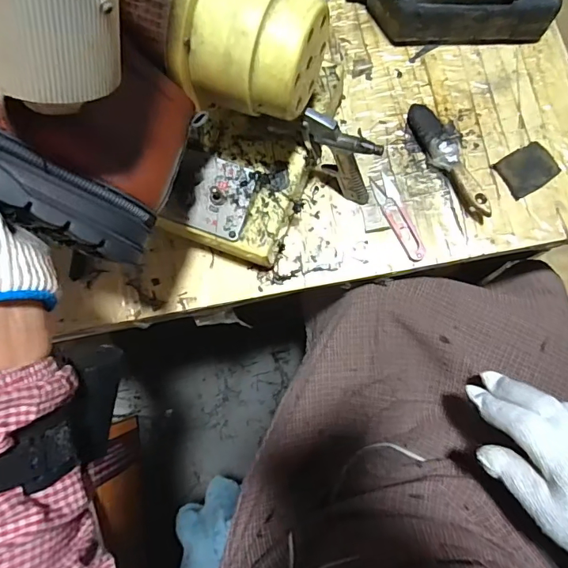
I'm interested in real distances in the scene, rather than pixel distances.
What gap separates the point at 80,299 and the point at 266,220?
0.699 feet

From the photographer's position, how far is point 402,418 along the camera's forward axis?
0.454 meters

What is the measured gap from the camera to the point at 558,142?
461mm

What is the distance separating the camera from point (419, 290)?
1.587 ft

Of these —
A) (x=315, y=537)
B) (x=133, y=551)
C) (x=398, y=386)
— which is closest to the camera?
(x=315, y=537)

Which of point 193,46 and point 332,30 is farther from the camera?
point 332,30

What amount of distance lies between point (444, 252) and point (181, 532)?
464 mm

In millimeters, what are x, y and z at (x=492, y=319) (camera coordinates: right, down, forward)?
(224, 38, 468)

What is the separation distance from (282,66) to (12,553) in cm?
31.0

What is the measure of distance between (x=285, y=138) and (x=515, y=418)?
0.311m

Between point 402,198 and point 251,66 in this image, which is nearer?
point 251,66

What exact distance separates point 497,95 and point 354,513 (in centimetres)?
45.4

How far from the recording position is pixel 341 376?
18.09 inches

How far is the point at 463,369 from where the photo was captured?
440 mm

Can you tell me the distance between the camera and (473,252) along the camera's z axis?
44.9cm

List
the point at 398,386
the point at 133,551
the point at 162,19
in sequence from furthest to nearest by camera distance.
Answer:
1. the point at 133,551
2. the point at 398,386
3. the point at 162,19

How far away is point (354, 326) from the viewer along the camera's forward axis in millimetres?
468

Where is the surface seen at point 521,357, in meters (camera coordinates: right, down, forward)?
(0.248, 0.076, 0.454)

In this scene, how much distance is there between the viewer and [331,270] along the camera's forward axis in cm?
46.4

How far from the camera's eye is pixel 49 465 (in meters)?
0.264

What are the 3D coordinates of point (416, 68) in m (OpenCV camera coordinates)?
(0.155, -0.250, 0.491)

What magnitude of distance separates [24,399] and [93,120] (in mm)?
160

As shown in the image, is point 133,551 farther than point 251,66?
Yes
